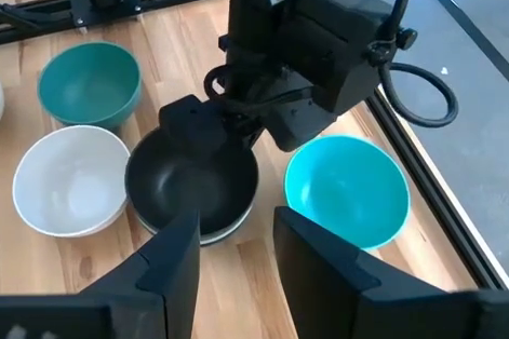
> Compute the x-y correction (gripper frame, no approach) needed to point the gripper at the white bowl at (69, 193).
Left by 20.5 centimeters, down by 16.1 centimeters
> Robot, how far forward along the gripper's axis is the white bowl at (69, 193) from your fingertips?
Around 35.3 centimeters
